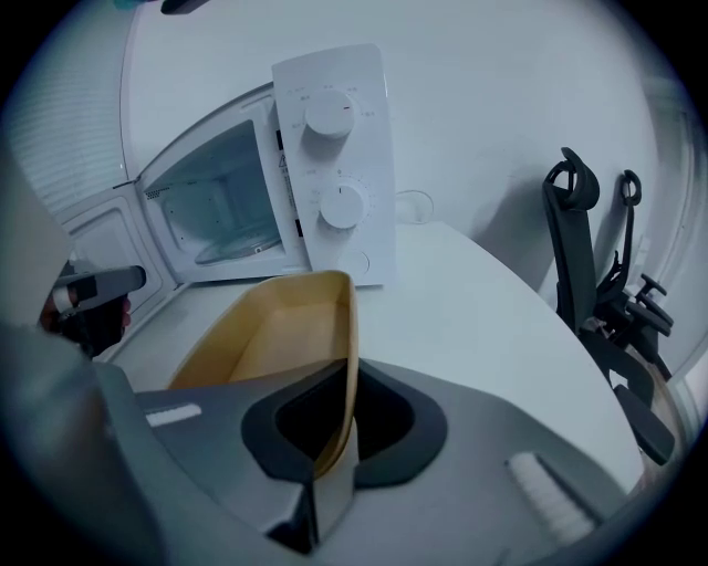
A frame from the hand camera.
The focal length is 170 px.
Work out how far the white microwave at (x=332, y=166) is from the camera's viewpoint. A rough figure will do. Reply in plain English. Around 6 inches.
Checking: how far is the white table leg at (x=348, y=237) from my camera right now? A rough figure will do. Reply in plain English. I can't find the white table leg in this picture.
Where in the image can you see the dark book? This photo doesn't show any dark book.
